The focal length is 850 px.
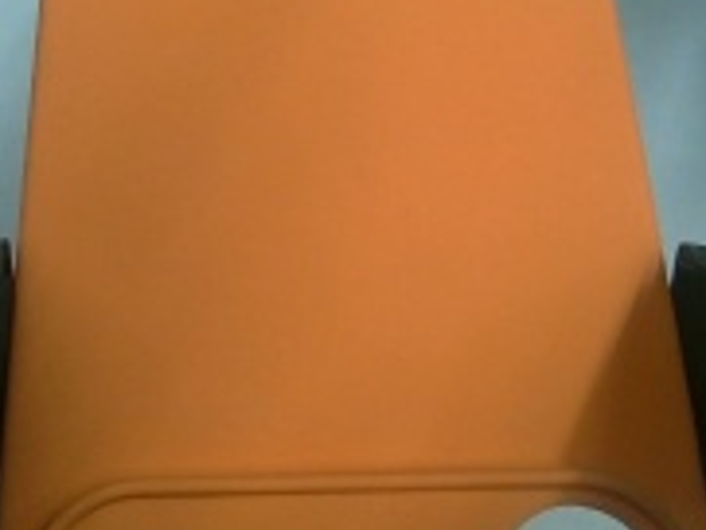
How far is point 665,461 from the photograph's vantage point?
8.3 cm

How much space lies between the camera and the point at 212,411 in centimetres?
7.9

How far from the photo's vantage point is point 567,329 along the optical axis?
0.283 ft

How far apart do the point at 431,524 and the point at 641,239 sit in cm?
3.7

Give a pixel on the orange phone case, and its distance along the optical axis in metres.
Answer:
(337, 220), 0.087 metres

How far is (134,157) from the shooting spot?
88 millimetres

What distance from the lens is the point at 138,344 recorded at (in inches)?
3.19

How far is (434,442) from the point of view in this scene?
8.1 centimetres

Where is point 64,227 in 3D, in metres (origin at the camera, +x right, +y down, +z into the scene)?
(-0.030, -0.004, 0.084)

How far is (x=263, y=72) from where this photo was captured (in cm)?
9.2

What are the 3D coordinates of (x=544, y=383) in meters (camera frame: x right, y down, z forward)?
(0.018, 0.011, 0.084)

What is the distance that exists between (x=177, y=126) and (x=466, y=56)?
0.109ft

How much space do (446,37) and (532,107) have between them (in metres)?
0.012

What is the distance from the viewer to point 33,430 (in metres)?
0.077

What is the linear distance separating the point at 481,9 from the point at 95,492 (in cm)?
6.7
